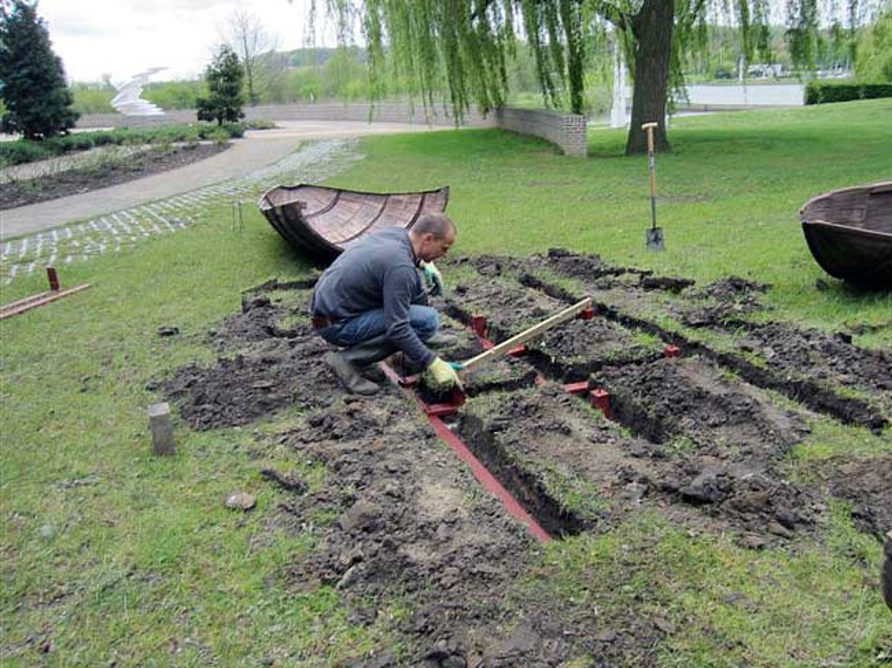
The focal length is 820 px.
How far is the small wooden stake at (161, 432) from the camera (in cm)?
440.2
